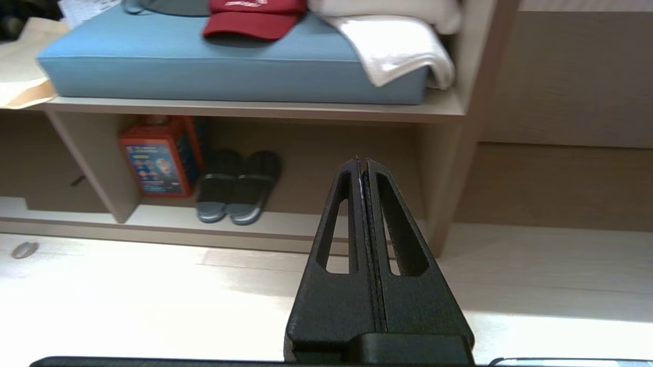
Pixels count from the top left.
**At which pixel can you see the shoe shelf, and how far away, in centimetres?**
301,223, 88.6 cm

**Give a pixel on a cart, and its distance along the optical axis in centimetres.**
Can't see any cart.

